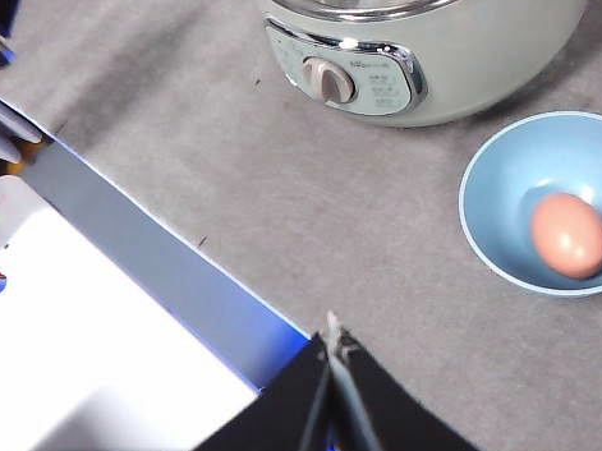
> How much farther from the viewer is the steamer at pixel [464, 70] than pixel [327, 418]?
9.8 inches
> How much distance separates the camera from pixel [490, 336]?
14.8 inches
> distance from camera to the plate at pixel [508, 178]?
15.0 inches
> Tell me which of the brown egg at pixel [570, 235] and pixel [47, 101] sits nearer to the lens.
The brown egg at pixel [570, 235]
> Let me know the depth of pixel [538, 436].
13.5 inches
